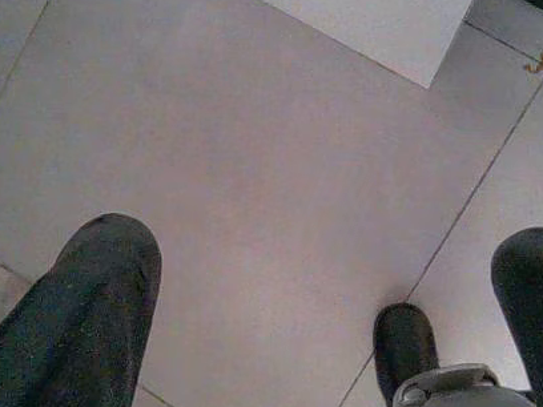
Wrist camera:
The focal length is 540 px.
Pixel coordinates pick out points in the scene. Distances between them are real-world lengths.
As the crow flies, point (276, 65) to point (418, 218) is 10 inches.
Comparing how far point (329, 69) and point (139, 252) are from the camera, the nearer is point (139, 252).
The Euclidean distance from point (329, 69) to point (67, 206) measures 14 inches.
Point (522, 319) appears at a camera distance of 4 inches.
Point (276, 65) sits 25 inches from the camera.
The 3D distance between point (284, 4) and point (139, 252) comes to 22 inches.
In terms of distance to the camera, between point (67, 206) and point (284, 4) the larger belongs to point (67, 206).
Point (418, 218) has a depth from the camera of 24 inches.
